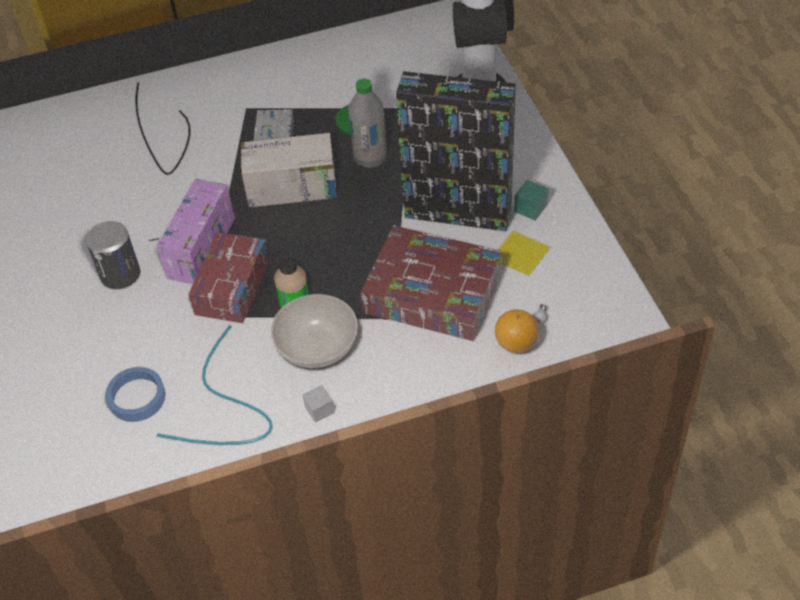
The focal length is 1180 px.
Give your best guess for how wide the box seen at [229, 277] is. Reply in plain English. roughly 0.10 metres
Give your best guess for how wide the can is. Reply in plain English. roughly 0.07 metres
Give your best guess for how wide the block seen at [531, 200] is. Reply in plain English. roughly 0.06 metres
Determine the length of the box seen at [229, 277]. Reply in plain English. Maybe 0.16 metres.
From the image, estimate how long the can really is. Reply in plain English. Probably 0.13 metres.
